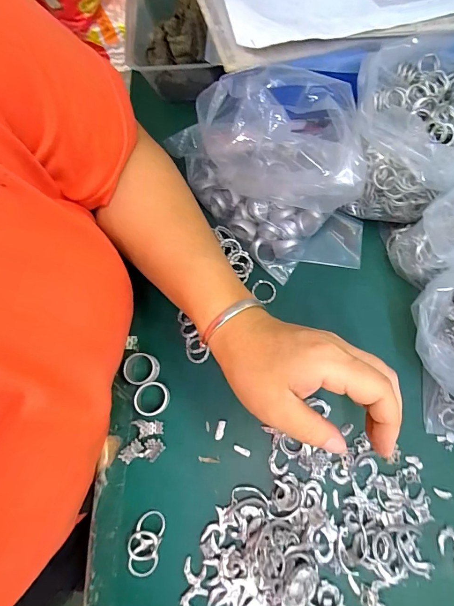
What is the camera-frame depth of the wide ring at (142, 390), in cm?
29.1
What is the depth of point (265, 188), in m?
0.269
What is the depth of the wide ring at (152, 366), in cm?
30.0
